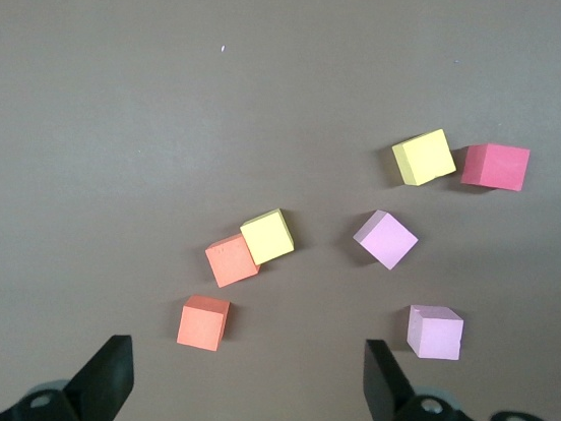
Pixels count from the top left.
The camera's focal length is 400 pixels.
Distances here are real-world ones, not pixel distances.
Going straight from the spot at column 462, row 262 to the spot at column 420, row 290 covers 8 centimetres.
Going straight from the spot at column 149, row 263 to the spot at column 132, row 236 covers 5 centimetres.
Going straight from the spot at column 548, row 230 to the spot at column 166, row 235 covers 61 centimetres.
